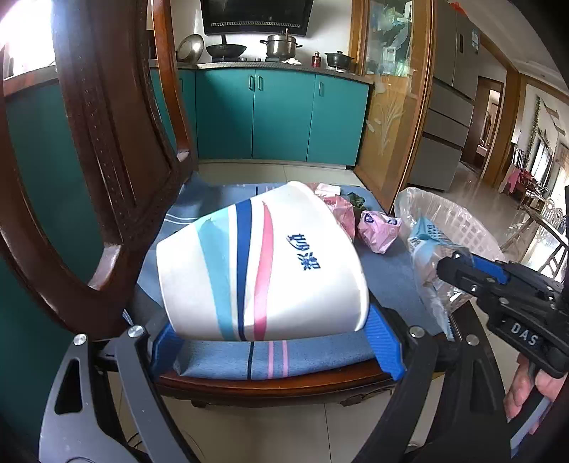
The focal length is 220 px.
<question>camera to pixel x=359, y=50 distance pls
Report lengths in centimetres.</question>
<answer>Around 133.8 cm.</answer>
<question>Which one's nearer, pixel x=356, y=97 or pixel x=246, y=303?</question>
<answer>That's pixel x=246, y=303.</answer>
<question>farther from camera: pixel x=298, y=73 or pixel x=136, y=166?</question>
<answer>My answer is pixel x=298, y=73.</answer>
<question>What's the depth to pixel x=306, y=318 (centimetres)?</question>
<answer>Around 8.4 cm.</answer>
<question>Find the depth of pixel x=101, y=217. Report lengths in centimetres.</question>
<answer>17.0 cm from the camera.</answer>
